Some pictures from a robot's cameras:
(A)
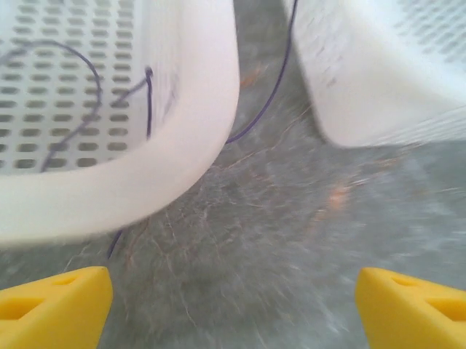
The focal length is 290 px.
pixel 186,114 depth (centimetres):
6.4
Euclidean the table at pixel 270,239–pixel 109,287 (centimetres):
9.1
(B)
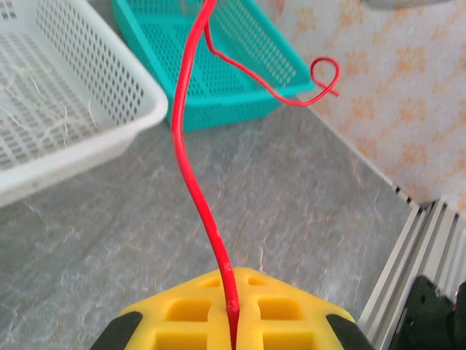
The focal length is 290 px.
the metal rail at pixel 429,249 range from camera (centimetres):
50.5
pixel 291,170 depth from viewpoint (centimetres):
48.7
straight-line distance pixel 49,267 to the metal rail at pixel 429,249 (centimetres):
58.4
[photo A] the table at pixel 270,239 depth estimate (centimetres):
16.0
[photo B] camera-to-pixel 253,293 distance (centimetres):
7.3
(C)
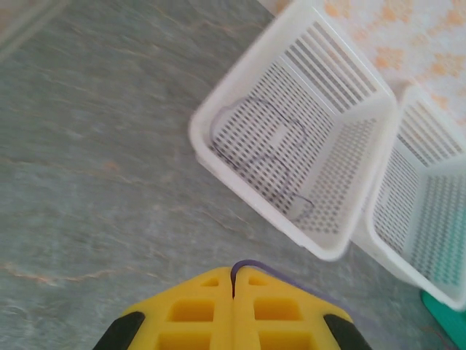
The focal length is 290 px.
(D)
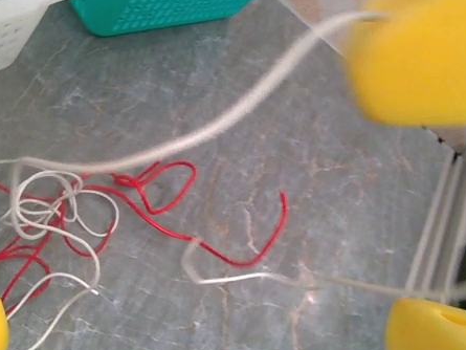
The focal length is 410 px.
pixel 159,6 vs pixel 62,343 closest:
pixel 62,343
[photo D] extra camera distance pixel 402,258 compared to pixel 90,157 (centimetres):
11.4
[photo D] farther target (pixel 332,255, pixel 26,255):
pixel 332,255
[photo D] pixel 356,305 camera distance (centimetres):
36.5
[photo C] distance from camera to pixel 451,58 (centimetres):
49.5
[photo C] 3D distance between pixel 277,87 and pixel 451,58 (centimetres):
30.2
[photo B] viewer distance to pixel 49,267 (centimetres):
29.2
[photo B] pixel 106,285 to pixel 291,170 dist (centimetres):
32.4
